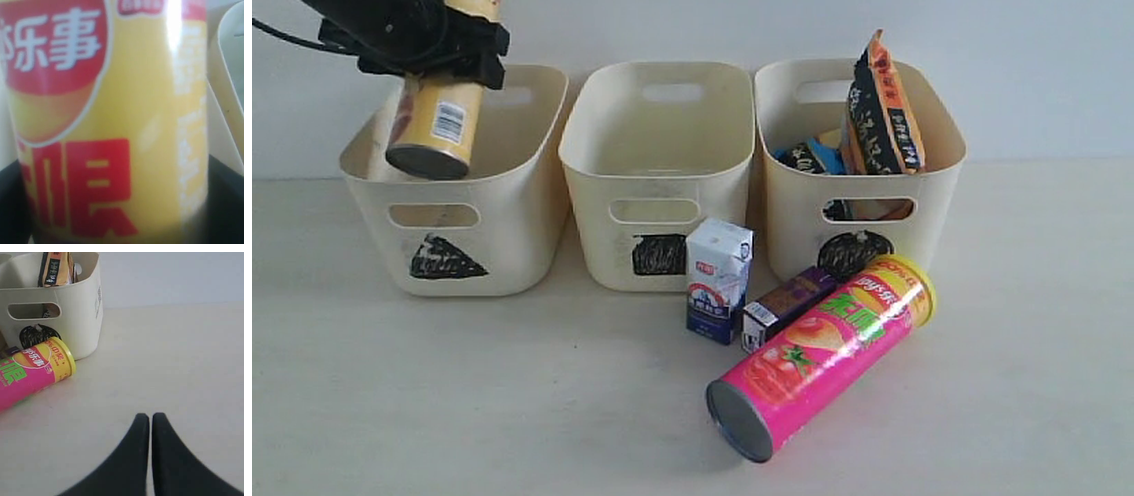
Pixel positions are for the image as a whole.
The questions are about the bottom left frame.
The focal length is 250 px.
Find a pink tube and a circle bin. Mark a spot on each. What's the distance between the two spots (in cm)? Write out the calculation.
Pink tube: at (27, 376), depth: about 35.5 cm
Circle bin: at (89, 313), depth: about 43.7 cm
Offset in the image plane: about 12.4 cm
Depth offset = 43.7 - 35.5 = 8.2 cm
Straight-line distance = sqrt(offset in the image plane^2 + depth offset^2) = sqrt(12.4^2 + 8.2^2) = 14.9 cm
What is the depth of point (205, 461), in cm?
29.5
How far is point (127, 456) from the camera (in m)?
0.08
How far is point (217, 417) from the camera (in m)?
0.35
